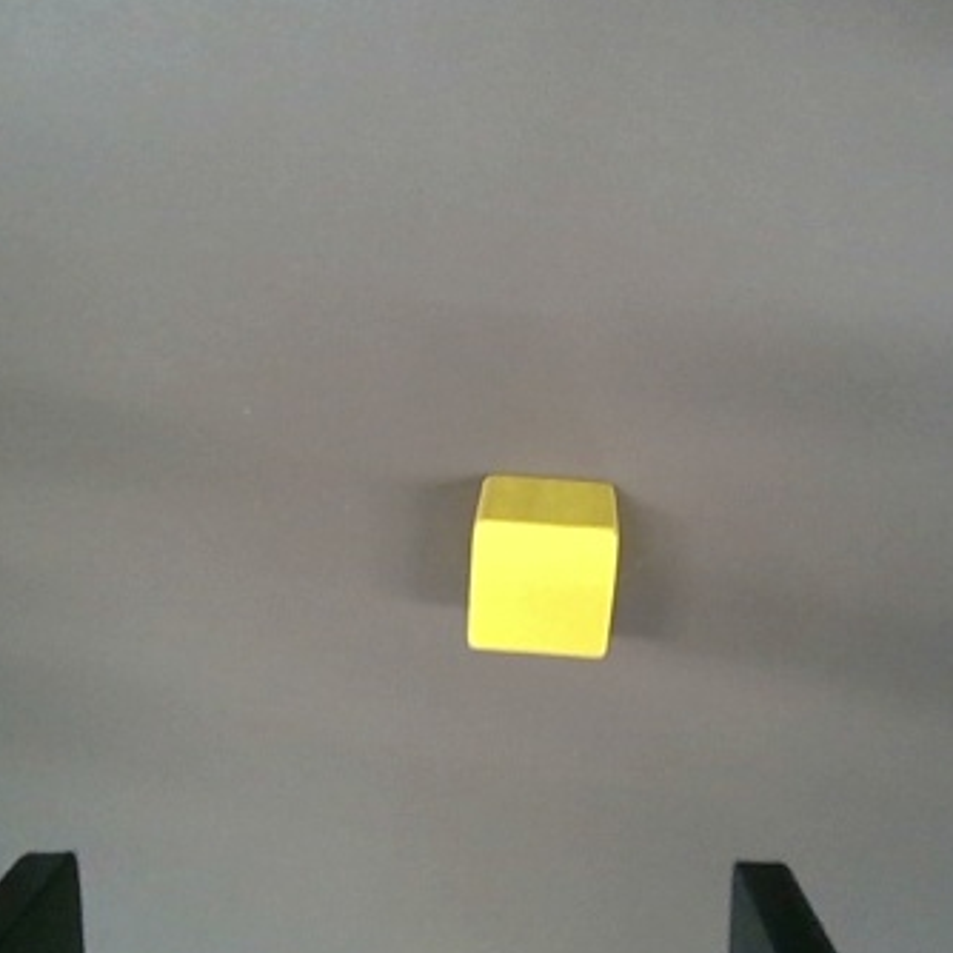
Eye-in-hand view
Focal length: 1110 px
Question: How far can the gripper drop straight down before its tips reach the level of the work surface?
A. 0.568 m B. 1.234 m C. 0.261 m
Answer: C

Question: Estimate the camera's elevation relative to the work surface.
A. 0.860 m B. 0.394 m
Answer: B

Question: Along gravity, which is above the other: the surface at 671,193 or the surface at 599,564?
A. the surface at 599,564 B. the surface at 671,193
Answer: A

